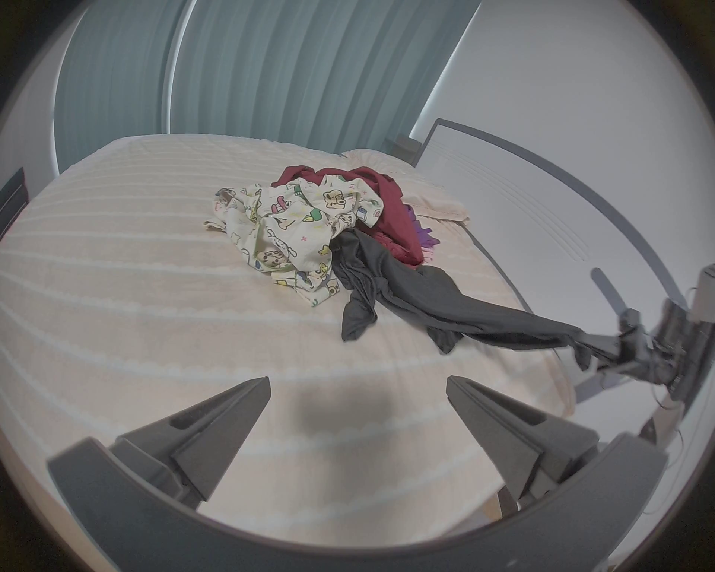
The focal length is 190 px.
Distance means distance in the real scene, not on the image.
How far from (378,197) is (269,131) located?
1.29 m

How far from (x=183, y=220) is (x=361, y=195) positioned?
14.55 inches

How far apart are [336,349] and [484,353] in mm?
307

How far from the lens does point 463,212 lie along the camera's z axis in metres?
0.76

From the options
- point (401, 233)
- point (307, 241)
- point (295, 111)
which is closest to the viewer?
point (307, 241)

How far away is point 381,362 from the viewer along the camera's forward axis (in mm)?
259

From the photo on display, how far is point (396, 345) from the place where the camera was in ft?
0.94

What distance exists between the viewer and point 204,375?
0.17m

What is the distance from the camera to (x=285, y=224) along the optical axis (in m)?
0.28

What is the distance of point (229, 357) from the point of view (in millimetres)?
192

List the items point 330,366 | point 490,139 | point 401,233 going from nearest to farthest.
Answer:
point 330,366 < point 401,233 < point 490,139

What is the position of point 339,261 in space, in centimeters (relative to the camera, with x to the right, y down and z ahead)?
(-3.1, -4.1, 33.2)

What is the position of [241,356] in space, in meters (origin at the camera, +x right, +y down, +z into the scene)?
(-0.136, 0.083, 0.199)

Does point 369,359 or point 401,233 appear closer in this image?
point 369,359

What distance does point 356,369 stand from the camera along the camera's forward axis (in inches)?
9.50

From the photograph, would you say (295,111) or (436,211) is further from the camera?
(295,111)

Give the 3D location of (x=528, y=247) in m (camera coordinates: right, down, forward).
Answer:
(0.593, -0.130, 0.521)

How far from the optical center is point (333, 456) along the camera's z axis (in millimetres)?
161

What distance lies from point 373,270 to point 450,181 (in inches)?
34.38

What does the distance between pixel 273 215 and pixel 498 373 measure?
53.2cm

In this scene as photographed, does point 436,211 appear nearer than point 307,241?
No

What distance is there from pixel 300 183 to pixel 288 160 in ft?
1.65

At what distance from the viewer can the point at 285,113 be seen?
97.7 centimetres
